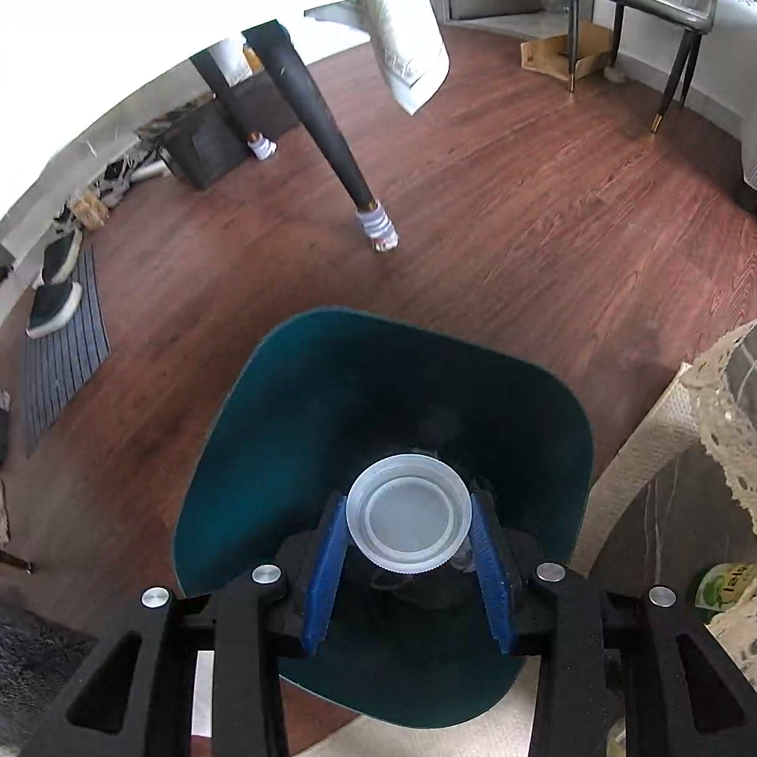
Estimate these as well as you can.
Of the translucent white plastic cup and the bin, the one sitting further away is the bin.
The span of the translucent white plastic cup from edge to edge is 43mm.
